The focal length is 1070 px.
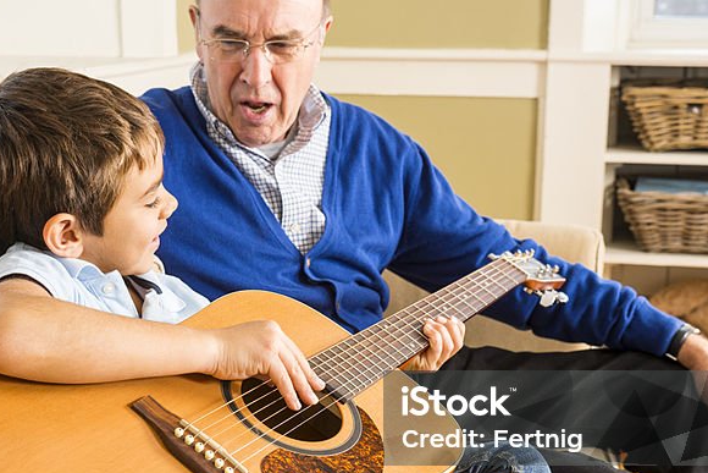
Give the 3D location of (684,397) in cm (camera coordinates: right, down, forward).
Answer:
(51, 25, 170)

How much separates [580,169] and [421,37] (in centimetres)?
59

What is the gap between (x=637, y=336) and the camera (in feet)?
5.73

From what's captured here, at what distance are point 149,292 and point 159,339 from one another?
221 mm

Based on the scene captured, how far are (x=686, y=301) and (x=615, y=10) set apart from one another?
3.00 feet

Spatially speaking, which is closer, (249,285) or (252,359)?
(252,359)

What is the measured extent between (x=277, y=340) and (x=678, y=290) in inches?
93.7

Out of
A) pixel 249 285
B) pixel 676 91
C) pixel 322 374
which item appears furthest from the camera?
pixel 676 91

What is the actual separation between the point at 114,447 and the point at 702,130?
241 cm

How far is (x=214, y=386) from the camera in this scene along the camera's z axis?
114 cm

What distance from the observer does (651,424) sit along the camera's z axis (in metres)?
1.71

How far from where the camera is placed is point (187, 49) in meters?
2.70

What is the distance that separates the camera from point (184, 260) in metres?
1.59

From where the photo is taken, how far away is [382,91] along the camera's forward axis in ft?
10.5

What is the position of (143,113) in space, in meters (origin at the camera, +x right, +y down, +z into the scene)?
(-0.24, -0.14, 1.22)

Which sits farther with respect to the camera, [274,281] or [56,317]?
[274,281]

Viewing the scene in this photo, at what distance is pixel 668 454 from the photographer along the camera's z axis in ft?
5.39

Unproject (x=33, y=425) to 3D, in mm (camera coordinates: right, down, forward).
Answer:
(-301, 178, 982)

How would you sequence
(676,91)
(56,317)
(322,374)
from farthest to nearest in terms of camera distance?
(676,91), (322,374), (56,317)

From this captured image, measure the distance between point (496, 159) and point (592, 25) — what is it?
47 centimetres

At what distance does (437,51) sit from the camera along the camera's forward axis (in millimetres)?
3144

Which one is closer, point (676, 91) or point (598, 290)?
point (598, 290)

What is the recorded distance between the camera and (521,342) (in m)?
1.94
